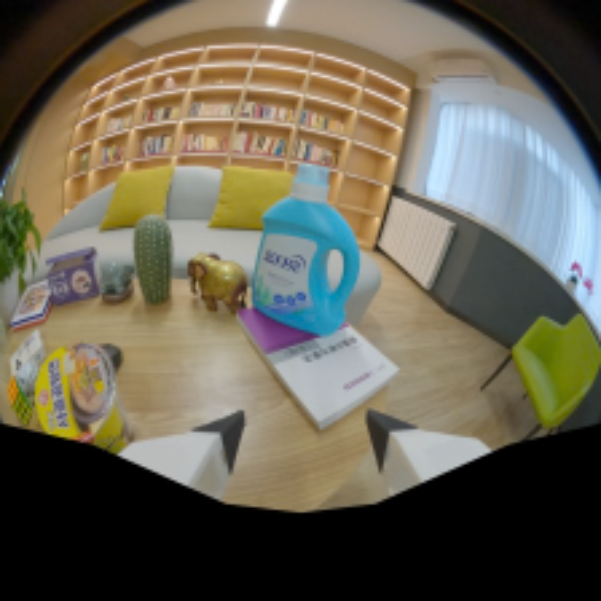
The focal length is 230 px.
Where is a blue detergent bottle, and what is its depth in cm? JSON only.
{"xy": [291, 285], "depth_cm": 38.9}
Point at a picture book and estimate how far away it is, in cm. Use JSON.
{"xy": [331, 376], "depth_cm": 34.7}
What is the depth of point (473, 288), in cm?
152.1
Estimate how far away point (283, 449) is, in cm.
24.8
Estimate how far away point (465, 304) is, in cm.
160.0
